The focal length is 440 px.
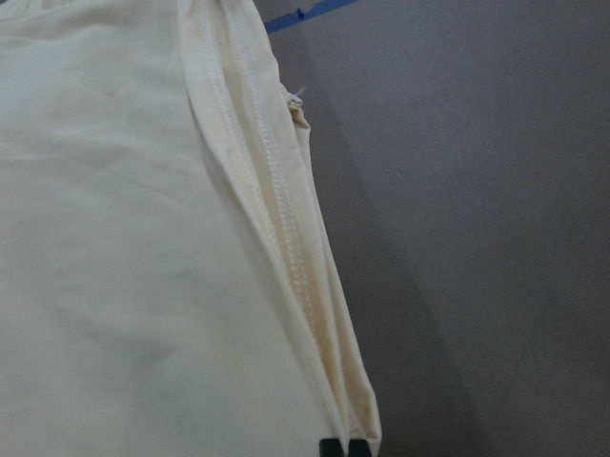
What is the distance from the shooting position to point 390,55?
25.1cm

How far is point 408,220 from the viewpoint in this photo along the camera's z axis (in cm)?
21.3

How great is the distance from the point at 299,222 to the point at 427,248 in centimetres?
6.1

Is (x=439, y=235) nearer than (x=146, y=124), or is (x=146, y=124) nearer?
(x=439, y=235)

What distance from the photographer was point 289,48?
0.27 m

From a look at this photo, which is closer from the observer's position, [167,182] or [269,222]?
[269,222]

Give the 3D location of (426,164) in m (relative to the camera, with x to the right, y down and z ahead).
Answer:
(0.061, -0.032, 0.222)

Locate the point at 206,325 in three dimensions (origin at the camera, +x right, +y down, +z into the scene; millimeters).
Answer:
(-47, 46, 208)

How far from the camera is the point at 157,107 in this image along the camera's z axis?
0.26 m

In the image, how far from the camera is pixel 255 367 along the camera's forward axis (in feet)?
0.64

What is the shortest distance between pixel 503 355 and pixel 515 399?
17mm

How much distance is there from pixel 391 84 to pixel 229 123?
92 mm

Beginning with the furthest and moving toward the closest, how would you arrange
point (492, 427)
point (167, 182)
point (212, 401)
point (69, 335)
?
point (167, 182) > point (69, 335) > point (212, 401) > point (492, 427)

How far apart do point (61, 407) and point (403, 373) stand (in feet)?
0.52

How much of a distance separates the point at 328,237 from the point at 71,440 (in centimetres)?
15.0

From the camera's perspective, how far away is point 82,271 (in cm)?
22.9

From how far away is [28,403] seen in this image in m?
0.21

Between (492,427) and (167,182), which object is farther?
(167,182)

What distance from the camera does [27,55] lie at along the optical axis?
0.29 metres

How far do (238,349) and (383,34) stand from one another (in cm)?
19.3

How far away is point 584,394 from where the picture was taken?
0.17 metres

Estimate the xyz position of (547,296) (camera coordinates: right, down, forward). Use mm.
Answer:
(103, 30, 187)

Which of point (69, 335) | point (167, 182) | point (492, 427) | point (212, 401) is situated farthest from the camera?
point (167, 182)
